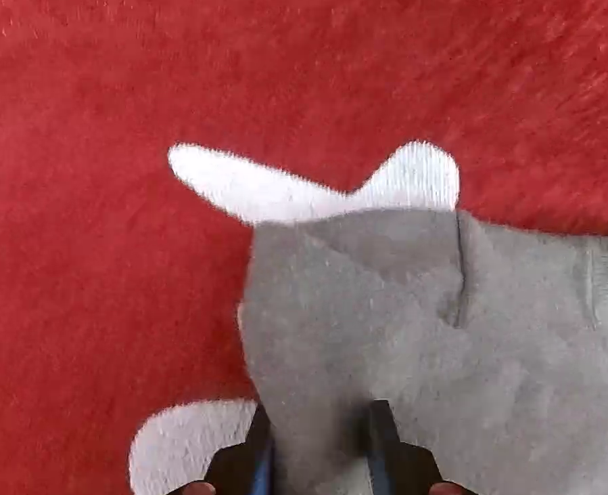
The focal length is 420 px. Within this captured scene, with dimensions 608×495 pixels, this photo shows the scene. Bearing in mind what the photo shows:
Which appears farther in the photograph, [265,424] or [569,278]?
[569,278]

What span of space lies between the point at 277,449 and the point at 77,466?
78 millimetres

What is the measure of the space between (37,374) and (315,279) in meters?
0.108

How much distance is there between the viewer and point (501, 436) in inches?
5.06

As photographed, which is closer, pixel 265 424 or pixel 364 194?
pixel 265 424

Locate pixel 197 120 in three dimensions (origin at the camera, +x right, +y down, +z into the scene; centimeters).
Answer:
(-4.2, -5.1, 15.7)

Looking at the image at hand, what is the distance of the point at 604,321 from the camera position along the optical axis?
6.48 inches

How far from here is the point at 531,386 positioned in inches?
5.53

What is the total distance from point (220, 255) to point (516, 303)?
4.65 inches

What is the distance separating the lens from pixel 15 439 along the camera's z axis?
117mm

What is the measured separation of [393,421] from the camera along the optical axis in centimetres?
10.2

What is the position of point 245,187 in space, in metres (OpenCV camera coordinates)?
(-0.023, -0.023, 0.160)

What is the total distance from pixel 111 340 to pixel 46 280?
0.036m

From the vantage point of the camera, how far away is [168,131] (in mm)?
158

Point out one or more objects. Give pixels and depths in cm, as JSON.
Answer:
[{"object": "grey sweater", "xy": [489, 359], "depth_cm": 14.1}]

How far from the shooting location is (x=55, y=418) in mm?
122

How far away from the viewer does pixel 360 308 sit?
13.6 cm
